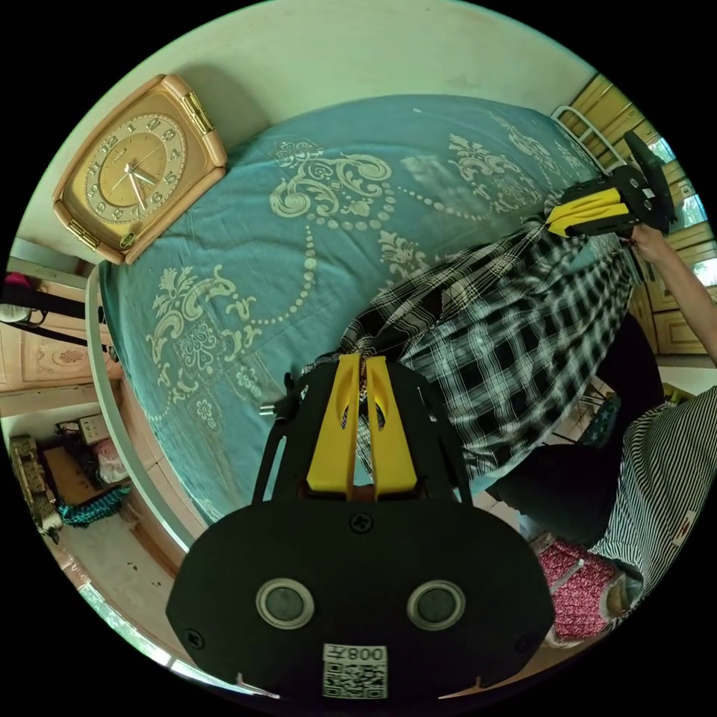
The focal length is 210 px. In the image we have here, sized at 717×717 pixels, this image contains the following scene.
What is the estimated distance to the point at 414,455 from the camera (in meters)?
0.070

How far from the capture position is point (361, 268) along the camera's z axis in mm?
289

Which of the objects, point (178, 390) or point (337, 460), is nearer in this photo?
point (337, 460)

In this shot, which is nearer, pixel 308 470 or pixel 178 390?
pixel 308 470

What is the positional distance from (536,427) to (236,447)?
52.0cm

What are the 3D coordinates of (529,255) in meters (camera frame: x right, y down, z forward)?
(0.319, -0.211, 0.288)

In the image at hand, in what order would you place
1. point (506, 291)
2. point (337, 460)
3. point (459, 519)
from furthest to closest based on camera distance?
point (506, 291) → point (337, 460) → point (459, 519)

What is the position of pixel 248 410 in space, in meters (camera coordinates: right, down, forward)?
(-0.175, 0.068, 0.291)

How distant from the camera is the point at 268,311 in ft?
0.949

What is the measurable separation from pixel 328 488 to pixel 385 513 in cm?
2.1

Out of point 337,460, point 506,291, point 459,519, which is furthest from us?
point 506,291

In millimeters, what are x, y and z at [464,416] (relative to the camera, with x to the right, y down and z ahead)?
(157, 77, 291)

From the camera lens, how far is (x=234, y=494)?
0.292m

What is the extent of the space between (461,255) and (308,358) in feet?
0.943

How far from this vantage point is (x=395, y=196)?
288mm

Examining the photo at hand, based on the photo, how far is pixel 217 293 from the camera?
0.943ft

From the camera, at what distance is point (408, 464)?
6.7 cm

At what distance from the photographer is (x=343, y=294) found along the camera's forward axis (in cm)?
29.0

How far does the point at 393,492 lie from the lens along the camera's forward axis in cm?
6.1

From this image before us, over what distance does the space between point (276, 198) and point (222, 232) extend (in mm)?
115

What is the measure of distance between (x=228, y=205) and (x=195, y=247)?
102mm

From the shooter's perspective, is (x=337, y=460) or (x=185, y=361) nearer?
(x=337, y=460)

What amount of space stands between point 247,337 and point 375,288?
20.4cm
